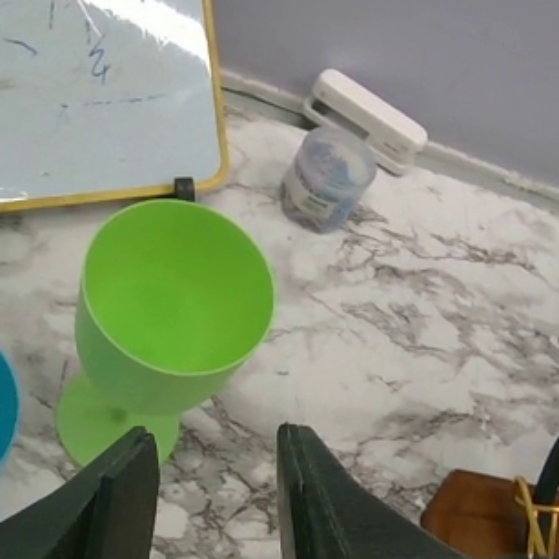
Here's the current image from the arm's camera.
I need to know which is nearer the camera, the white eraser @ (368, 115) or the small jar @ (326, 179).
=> That's the small jar.
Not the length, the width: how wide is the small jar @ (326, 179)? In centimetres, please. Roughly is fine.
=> Approximately 6 centimetres.
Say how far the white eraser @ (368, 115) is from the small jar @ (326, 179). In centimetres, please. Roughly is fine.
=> Roughly 11 centimetres in a straight line.
